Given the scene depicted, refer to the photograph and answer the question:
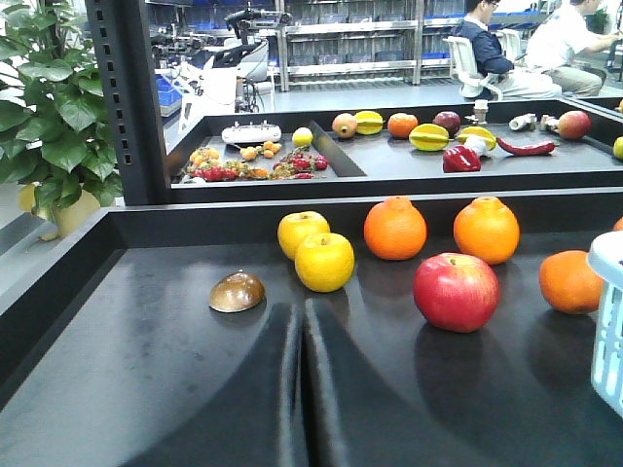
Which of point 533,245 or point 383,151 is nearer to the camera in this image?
point 533,245

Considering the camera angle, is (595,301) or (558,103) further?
(558,103)

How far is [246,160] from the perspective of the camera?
1315mm

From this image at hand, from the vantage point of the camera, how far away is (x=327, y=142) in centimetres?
133.1

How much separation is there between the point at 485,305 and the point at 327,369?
505 millimetres

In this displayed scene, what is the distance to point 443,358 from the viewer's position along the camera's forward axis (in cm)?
53.3

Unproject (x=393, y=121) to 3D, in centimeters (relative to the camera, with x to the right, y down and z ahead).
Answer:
(27.8, -29.1, 146.1)

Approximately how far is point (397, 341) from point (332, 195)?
0.401m

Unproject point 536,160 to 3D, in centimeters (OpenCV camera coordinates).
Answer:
(58.8, -14.4, 121.5)

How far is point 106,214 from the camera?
0.778 meters

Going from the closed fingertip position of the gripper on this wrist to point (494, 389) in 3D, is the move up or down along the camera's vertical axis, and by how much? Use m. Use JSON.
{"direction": "down", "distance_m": 0.143}

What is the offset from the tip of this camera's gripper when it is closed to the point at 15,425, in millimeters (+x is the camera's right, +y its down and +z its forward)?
(-268, 164, 329)

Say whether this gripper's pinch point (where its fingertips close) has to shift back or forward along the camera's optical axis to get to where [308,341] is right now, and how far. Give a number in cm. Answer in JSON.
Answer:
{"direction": "back", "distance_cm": 2.2}

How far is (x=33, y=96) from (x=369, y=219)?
6.188 ft

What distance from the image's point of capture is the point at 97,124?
216.1cm

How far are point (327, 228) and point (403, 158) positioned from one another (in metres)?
0.609

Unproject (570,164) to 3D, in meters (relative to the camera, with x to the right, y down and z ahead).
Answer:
(0.648, -0.127, 1.170)

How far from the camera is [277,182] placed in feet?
3.010

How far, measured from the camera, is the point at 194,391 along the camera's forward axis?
487 mm

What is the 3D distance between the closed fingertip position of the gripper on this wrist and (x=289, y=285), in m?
0.576

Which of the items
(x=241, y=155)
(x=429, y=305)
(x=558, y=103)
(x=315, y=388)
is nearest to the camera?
(x=315, y=388)

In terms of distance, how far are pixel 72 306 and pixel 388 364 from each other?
41.4 centimetres

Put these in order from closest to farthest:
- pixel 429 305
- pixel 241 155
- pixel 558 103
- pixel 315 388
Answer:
pixel 315 388, pixel 429 305, pixel 241 155, pixel 558 103

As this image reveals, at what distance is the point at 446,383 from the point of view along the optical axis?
49.7cm

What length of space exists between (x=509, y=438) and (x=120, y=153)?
2.231 feet

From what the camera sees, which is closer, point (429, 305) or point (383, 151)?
point (429, 305)

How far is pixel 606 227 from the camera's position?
0.829 meters
